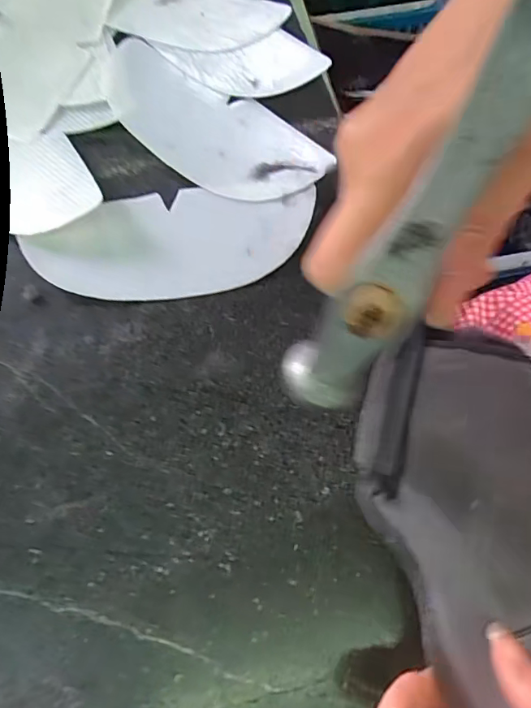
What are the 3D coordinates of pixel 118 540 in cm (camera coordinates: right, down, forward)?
(-6.7, 8.5, 23.3)

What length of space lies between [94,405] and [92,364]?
2.2 centimetres

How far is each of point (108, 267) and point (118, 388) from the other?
0.071m

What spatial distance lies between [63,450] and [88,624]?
0.079 m

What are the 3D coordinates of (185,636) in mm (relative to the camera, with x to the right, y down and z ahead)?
(-34, 122, 219)

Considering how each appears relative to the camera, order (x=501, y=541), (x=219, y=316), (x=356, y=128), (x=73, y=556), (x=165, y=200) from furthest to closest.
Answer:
(x=165, y=200) → (x=219, y=316) → (x=73, y=556) → (x=501, y=541) → (x=356, y=128)

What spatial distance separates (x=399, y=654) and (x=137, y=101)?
334 mm

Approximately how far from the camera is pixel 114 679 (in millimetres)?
212

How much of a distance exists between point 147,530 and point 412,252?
0.173 meters

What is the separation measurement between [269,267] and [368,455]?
0.116 meters

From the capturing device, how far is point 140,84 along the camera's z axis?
12.87 inches

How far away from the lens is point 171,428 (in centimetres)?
25.2

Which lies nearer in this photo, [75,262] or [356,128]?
[356,128]

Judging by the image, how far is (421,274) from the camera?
5.48 inches

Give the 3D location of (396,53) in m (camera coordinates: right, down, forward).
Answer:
(0.154, -0.353, 0.596)

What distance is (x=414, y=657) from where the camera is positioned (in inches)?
8.45

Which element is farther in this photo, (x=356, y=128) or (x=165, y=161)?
(x=165, y=161)

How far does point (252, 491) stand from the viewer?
0.788ft

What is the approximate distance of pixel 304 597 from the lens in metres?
0.225

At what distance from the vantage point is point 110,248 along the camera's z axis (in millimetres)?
288

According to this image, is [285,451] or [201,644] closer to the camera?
[201,644]

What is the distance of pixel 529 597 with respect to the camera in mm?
197

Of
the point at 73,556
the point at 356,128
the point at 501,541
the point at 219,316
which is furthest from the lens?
the point at 219,316
